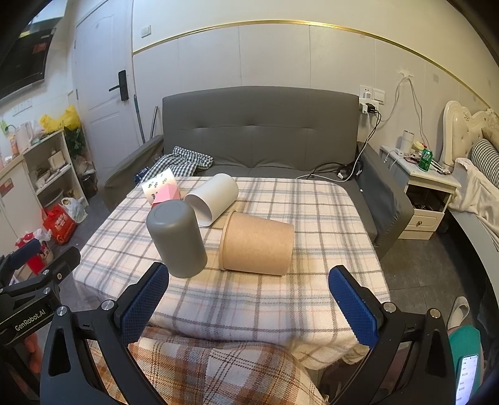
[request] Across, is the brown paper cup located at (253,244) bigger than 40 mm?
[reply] yes
